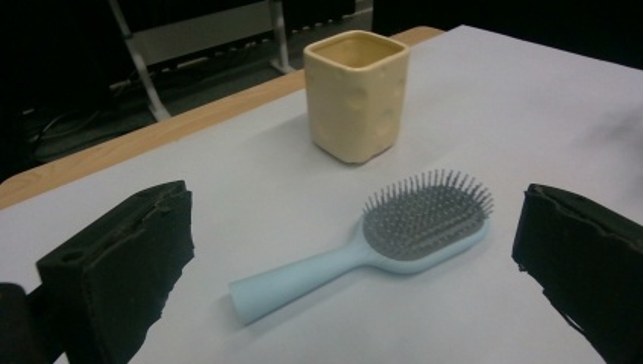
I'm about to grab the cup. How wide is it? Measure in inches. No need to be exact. about 4 in
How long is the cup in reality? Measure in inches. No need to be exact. about 6 in
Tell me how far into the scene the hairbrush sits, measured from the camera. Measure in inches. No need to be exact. about 10 in
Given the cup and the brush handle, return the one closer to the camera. the brush handle
